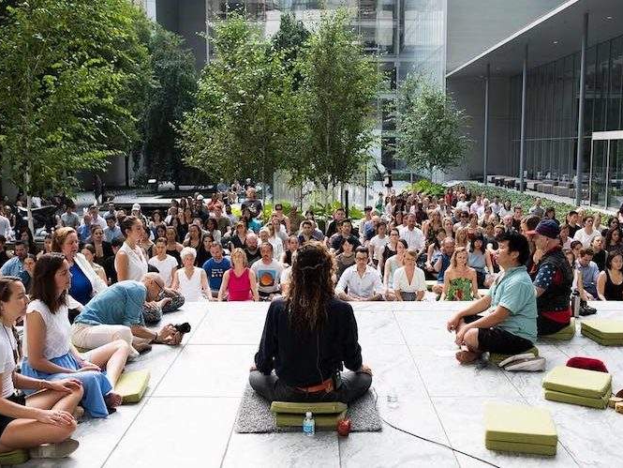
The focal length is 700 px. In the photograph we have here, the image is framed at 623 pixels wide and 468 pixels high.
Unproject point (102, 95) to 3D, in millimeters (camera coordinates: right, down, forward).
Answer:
(-8968, -5952, 30221)

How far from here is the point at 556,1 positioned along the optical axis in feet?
156

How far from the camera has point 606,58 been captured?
2974cm

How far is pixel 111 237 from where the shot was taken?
16.1 metres

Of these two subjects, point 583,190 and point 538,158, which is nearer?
point 583,190

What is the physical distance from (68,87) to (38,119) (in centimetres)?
116

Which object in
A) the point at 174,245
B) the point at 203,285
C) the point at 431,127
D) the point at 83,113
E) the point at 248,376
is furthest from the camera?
the point at 431,127

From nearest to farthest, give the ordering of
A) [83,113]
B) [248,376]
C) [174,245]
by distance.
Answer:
1. [248,376]
2. [174,245]
3. [83,113]

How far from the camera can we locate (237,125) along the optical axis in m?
24.0

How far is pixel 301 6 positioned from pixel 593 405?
63880 millimetres

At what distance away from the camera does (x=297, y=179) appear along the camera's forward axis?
25.7 m

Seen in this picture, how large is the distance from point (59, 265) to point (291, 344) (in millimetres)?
2083

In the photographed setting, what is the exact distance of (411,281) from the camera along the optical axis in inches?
443

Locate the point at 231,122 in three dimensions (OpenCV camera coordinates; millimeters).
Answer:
(-2714, -3801, 23990)

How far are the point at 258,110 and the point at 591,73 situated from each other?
16822 millimetres

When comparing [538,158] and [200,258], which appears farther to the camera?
[538,158]

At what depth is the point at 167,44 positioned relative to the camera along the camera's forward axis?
47.2m

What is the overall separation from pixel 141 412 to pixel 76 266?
271cm

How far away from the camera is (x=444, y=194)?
98.9ft

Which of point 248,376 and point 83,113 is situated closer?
point 248,376

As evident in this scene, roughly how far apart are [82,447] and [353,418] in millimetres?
2188

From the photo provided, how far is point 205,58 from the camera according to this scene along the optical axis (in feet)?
225

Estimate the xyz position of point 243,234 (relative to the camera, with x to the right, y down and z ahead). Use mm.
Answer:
(-1352, 18, 13917)
